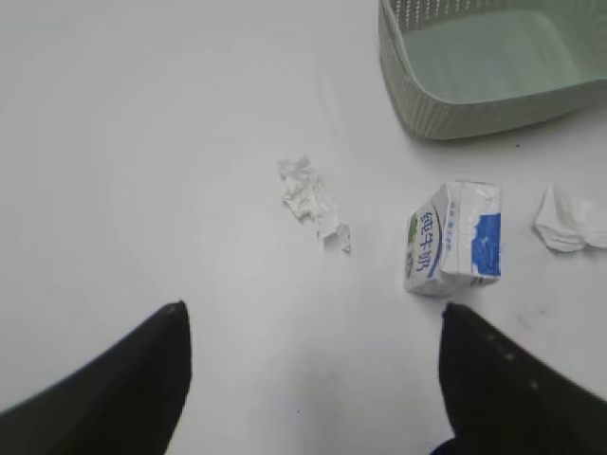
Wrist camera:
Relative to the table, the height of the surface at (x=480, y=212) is 4in.
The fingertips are 11in off the table.
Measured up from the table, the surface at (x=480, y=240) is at 4in.
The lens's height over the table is 16in.
